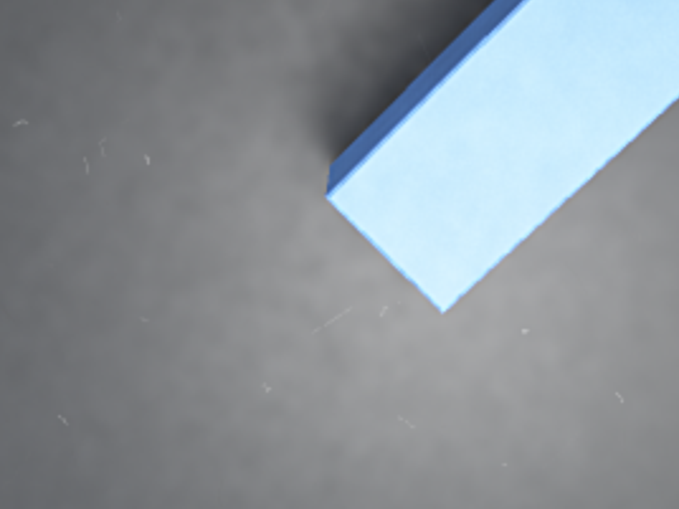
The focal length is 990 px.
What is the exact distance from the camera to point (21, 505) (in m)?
0.31

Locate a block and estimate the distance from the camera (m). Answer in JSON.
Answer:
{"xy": [568, 64], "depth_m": 0.227}

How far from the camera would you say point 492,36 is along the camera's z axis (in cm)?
22.5

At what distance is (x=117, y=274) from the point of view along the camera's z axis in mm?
291

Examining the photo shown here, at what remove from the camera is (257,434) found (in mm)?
302
